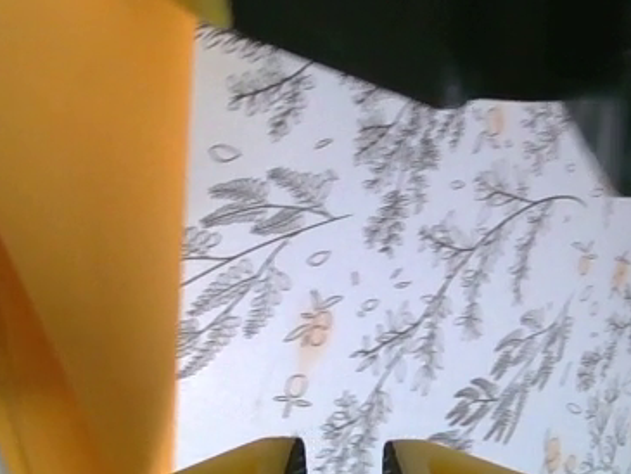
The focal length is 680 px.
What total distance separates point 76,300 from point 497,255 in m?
0.144

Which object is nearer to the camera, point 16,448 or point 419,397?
point 16,448

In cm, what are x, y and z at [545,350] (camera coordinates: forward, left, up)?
(25.1, -8.6, -4.2)

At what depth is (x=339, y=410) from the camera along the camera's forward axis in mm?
172

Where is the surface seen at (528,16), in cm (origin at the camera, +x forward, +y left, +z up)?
(8.8, -2.8, 2.9)

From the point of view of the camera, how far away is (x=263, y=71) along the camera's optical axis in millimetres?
147

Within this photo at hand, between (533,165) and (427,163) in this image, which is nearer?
(427,163)

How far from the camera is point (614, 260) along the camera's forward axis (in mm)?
293

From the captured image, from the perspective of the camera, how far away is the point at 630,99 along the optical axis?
6.7 centimetres

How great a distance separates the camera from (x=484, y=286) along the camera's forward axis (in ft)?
0.713

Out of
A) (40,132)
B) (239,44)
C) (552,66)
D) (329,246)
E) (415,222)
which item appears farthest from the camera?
(415,222)

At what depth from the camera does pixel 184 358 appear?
0.452ft

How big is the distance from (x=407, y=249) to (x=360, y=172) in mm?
29

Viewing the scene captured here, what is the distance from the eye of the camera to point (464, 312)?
0.689ft

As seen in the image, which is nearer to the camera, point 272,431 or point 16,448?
point 16,448

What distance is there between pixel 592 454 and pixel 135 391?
231 mm

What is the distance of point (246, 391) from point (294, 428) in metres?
0.019

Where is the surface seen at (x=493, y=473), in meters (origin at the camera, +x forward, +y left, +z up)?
(0.078, -0.021, -0.027)

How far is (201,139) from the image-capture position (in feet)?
0.448

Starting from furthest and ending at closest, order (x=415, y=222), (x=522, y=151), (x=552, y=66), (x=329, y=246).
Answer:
(x=522, y=151) > (x=415, y=222) > (x=329, y=246) > (x=552, y=66)

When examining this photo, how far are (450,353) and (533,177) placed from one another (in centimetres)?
7.3

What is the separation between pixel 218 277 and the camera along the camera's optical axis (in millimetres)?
142

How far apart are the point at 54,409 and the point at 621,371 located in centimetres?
26.6
